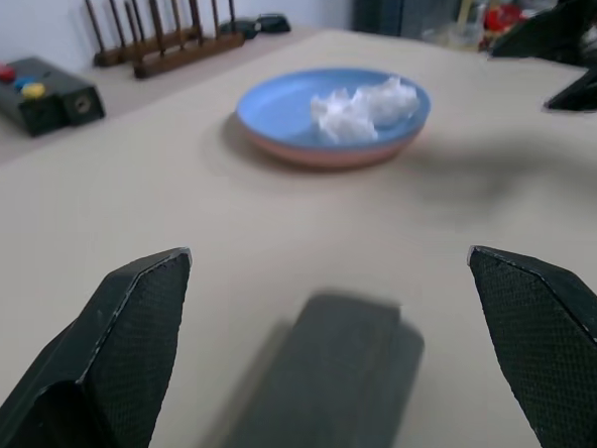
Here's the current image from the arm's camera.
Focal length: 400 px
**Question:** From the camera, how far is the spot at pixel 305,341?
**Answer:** 18.1 cm

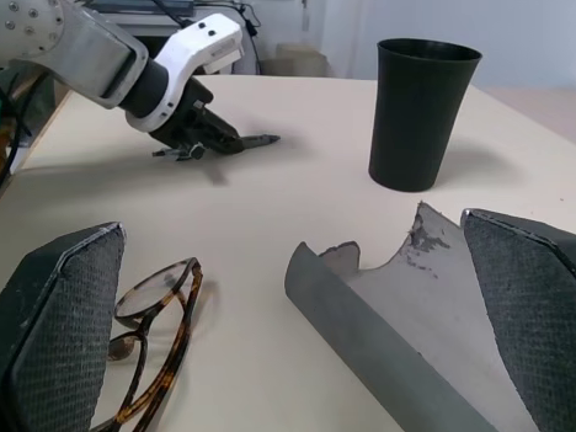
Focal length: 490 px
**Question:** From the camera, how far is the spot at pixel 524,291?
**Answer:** 8.3 cm

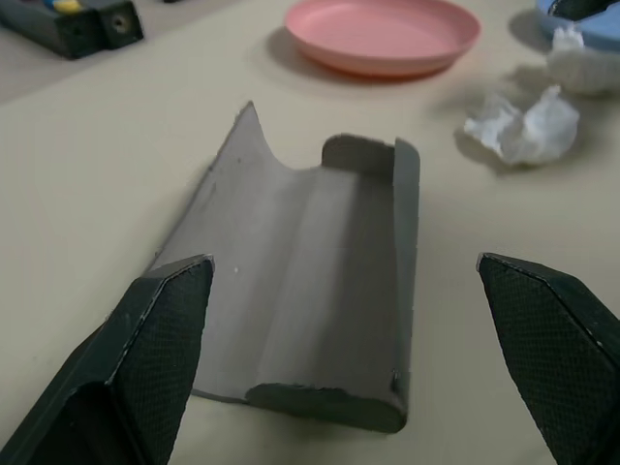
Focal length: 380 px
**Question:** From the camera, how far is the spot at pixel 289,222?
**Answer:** 21.3 cm

